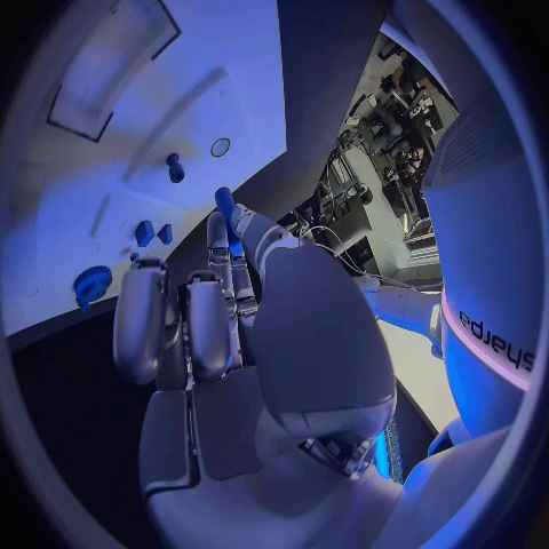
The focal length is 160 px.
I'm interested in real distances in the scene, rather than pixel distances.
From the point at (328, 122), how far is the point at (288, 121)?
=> 0.103 m
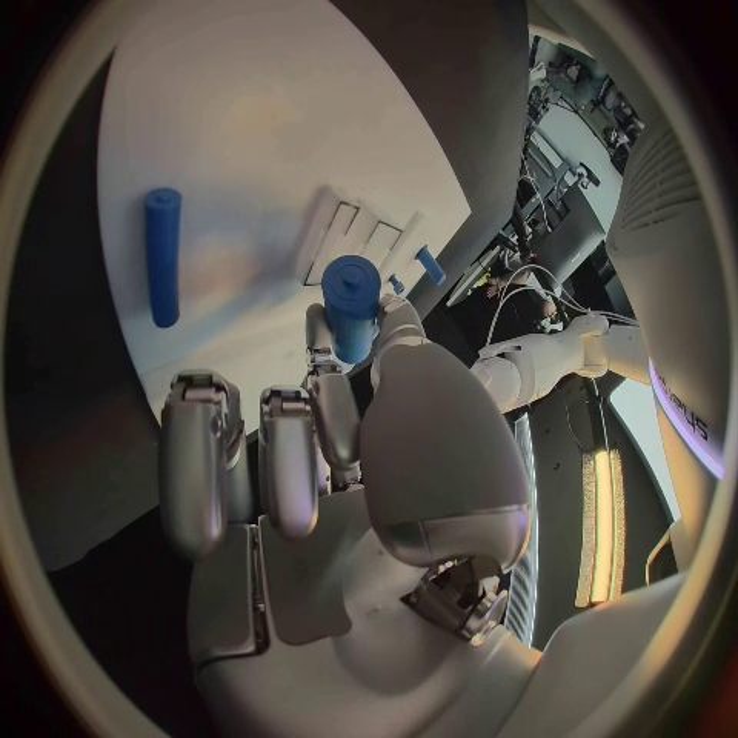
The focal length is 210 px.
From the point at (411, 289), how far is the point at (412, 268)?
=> 0.093 m
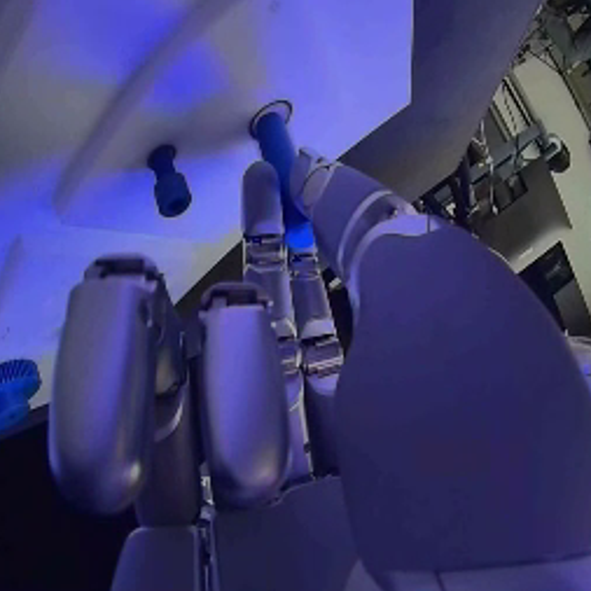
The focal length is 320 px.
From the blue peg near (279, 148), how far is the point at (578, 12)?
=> 2.883 m
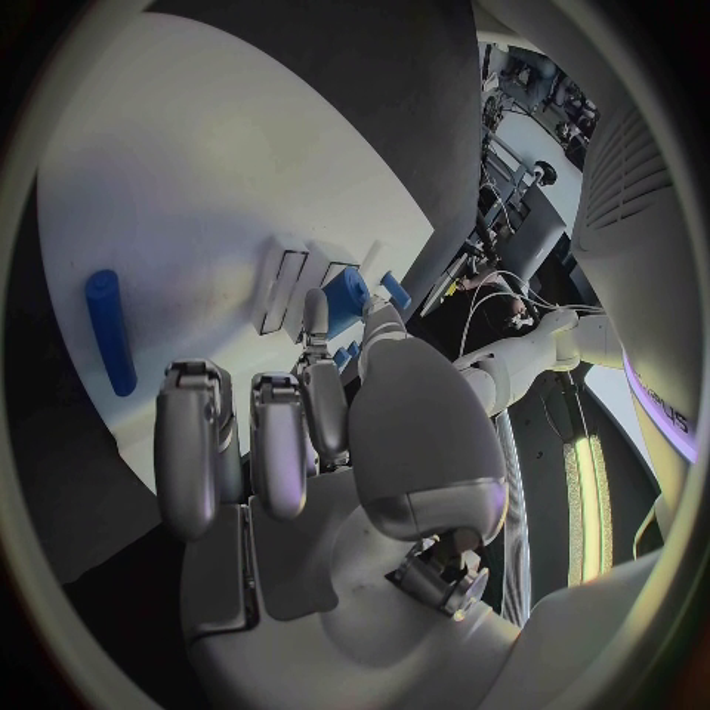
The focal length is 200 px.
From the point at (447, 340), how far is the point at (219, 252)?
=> 2.747 m
